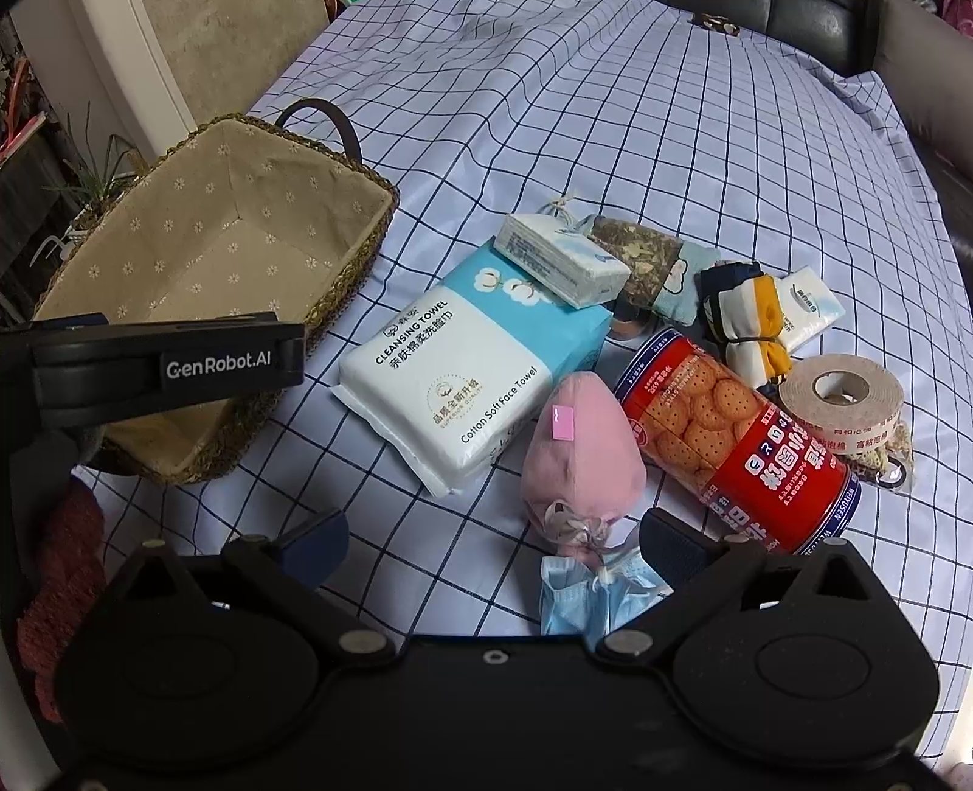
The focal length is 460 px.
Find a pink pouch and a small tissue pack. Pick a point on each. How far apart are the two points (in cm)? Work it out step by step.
Pink pouch: at (578, 462), depth ≈ 21.1 cm
Small tissue pack: at (560, 259), depth ≈ 25.3 cm
Gap across the image ≈ 11.1 cm
Depth gap = 25.3 - 21.1 = 4.2 cm
Distance = √(gap across the image² + depth gap²) = √(11.1² + 4.2²) = 11.9 cm
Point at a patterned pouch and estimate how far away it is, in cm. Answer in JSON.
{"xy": [644, 268], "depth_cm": 28.1}
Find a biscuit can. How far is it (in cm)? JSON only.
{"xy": [730, 443], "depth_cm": 21.0}
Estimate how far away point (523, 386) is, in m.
0.248
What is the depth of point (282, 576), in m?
0.078
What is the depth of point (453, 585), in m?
0.241
